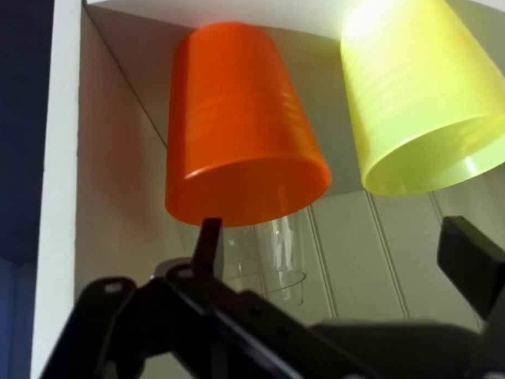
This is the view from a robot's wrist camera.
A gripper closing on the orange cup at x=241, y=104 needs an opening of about 6.4 cm.
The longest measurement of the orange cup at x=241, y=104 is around 10.2 cm.
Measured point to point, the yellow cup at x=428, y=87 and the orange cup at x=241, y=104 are 7.8 cm apart.
